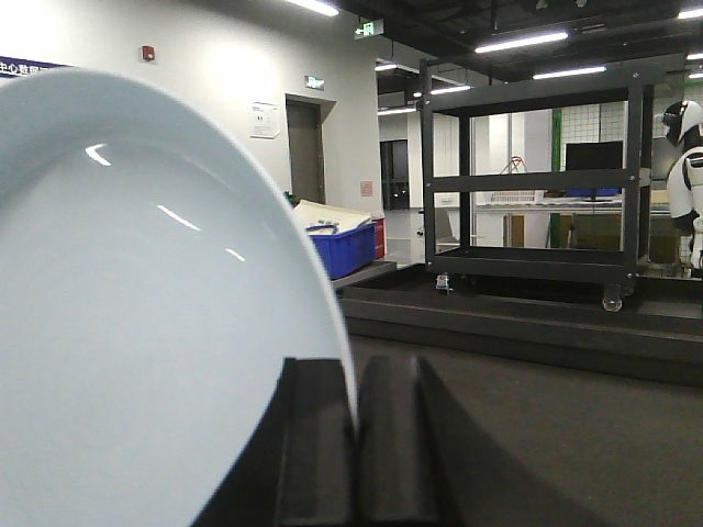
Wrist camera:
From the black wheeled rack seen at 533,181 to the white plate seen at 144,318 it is 1.628 m.
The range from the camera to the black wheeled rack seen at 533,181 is 1.654 m.
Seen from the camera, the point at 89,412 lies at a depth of 0.161 m.
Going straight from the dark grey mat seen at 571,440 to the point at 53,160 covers 0.746 m.
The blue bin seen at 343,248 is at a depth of 1.893 m.
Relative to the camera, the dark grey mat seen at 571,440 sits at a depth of 0.737 m.
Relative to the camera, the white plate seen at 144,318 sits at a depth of 0.161 m.
